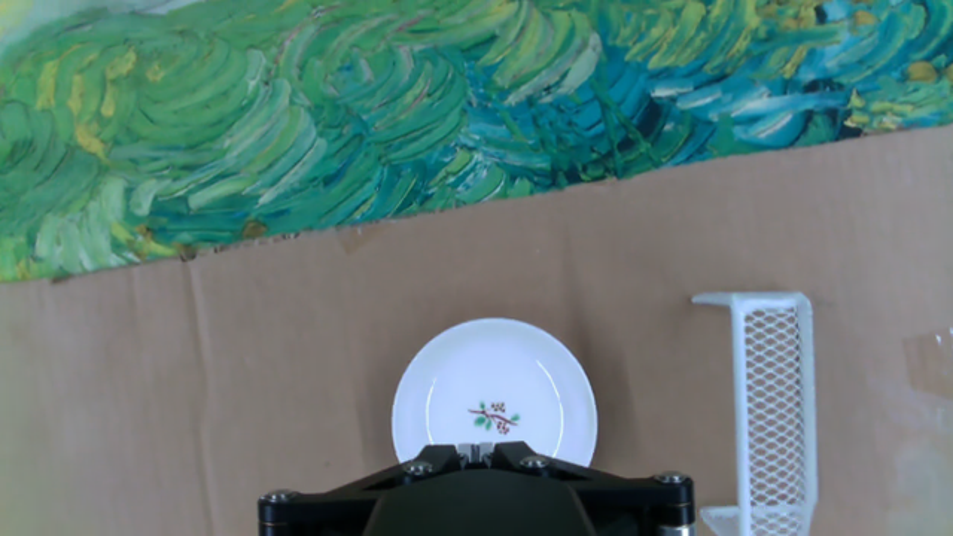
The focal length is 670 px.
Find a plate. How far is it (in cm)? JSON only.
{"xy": [495, 390], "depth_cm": 34.7}
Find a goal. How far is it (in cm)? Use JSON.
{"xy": [760, 402], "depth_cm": 35.1}
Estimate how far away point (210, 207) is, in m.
0.368
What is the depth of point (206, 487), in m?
0.360
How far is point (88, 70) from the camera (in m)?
0.369
